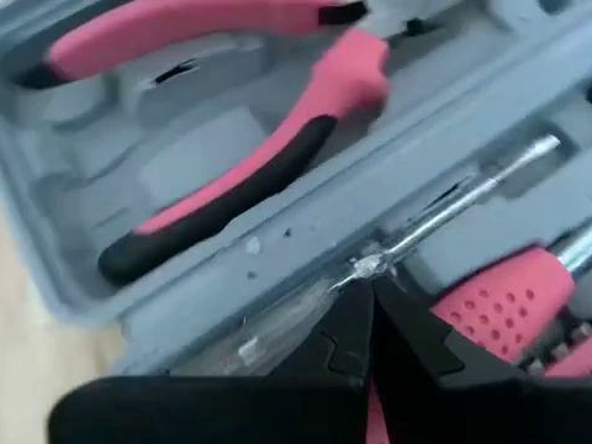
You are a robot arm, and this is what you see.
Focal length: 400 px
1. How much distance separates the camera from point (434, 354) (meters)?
0.06
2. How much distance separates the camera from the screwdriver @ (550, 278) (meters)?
0.10
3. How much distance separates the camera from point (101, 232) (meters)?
0.13
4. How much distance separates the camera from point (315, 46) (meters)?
0.15
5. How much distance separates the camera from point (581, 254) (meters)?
0.10
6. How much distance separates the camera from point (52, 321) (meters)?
0.13
